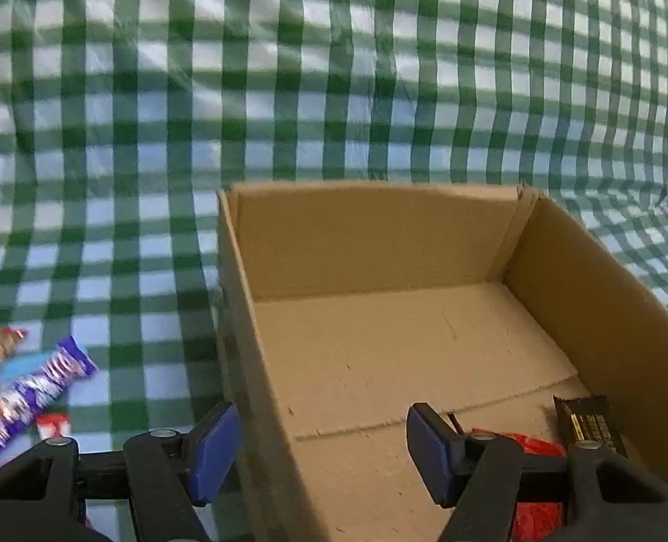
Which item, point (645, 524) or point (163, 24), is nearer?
point (645, 524)

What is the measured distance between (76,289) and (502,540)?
0.42 m

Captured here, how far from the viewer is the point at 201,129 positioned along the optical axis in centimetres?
50.4

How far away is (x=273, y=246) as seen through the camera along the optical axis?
1.152ft

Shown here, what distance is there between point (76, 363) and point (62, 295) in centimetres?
9.9

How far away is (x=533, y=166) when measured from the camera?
0.67 m

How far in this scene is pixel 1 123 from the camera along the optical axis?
0.42 meters

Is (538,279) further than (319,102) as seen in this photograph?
No

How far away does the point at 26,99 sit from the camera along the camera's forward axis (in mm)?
420

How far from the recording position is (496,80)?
1.951ft

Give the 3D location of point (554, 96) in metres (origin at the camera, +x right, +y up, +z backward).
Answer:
(0.329, 0.265, -0.628)

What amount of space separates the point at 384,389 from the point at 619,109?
0.67 meters

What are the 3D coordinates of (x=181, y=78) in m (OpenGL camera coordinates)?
(-0.164, 0.212, -0.475)

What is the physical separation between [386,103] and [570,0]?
36.5cm

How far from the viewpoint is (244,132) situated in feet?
1.71

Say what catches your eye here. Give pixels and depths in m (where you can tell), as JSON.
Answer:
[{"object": "dark bar", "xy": [591, 423], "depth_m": 0.294}, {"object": "open cardboard box", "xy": [630, 330], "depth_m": 0.309}, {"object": "red packet", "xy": [533, 446]}, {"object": "green-checked cloth", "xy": [276, 60], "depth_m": 0.499}]

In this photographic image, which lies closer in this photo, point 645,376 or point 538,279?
point 645,376

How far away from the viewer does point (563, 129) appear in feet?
2.15
